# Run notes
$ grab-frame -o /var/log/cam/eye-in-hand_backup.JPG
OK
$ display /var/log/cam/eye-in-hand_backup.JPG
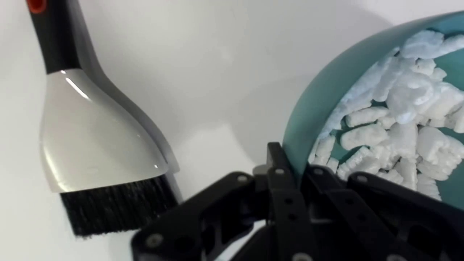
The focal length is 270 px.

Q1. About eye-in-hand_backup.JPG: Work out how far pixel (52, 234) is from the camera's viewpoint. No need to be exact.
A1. Roughly 15 inches.

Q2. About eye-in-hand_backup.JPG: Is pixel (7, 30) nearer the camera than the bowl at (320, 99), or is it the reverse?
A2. The bowl at (320, 99).

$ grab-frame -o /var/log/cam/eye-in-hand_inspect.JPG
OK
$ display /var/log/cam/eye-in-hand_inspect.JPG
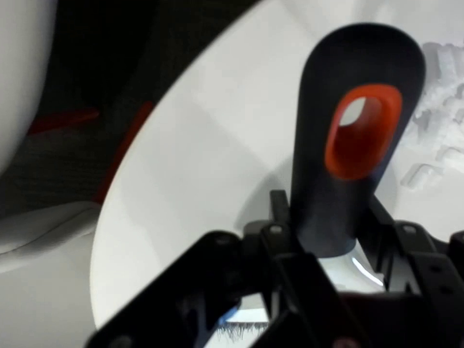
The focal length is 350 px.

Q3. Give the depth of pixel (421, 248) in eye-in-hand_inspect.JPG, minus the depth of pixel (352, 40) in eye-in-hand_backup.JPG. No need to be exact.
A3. -5 inches.

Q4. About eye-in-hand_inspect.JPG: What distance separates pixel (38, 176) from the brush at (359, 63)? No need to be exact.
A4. Roughly 53 inches.

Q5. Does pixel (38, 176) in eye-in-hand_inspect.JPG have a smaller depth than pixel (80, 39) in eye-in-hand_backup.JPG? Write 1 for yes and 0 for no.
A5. 0

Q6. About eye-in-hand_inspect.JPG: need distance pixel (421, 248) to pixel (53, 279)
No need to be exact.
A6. Roughly 34 inches.

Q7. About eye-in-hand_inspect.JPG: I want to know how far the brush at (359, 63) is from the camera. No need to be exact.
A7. Roughly 4 inches.

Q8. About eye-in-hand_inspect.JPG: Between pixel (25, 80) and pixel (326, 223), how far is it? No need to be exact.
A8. Roughly 24 inches.

